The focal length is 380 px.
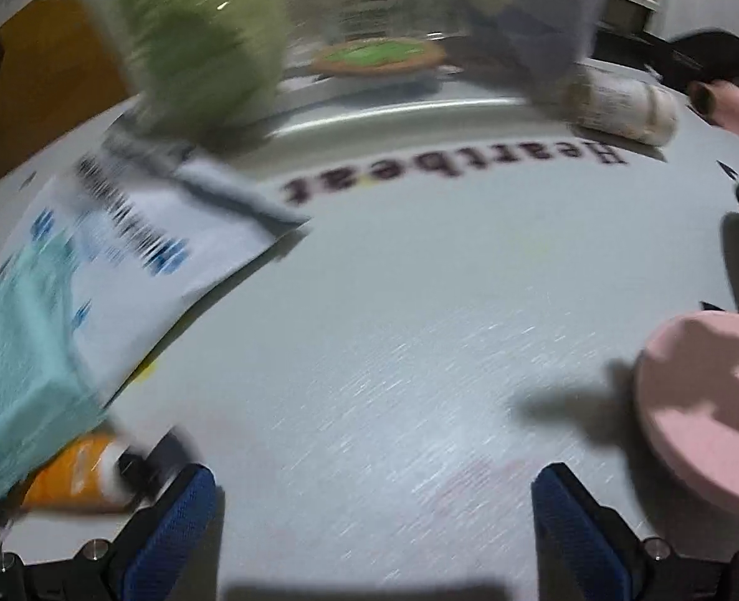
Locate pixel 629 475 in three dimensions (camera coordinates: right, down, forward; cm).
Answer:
(8.8, 5.5, 9.7)

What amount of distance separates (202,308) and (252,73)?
0.144 meters

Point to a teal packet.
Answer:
(9, 368)

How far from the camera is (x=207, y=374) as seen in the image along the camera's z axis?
132 millimetres

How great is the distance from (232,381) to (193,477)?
0.141 feet

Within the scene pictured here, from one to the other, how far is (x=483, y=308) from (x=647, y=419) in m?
0.072

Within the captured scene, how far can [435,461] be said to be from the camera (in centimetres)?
10.8

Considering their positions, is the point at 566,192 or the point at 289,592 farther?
the point at 566,192

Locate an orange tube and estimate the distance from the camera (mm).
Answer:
(77, 483), 93 mm

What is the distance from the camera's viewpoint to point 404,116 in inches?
9.03

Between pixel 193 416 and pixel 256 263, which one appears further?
pixel 256 263

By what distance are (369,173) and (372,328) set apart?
9.5 centimetres

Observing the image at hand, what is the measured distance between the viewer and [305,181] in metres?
0.193

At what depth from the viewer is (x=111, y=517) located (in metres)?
0.100

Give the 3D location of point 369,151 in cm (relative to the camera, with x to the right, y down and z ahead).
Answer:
(0.0, -8.5, 20.6)

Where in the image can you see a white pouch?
(146, 255)

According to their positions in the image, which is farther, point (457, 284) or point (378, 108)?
point (378, 108)

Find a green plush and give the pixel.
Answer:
[195,37]

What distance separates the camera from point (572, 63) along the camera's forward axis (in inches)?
8.57

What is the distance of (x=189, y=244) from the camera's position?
154mm

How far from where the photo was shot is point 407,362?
0.422 ft
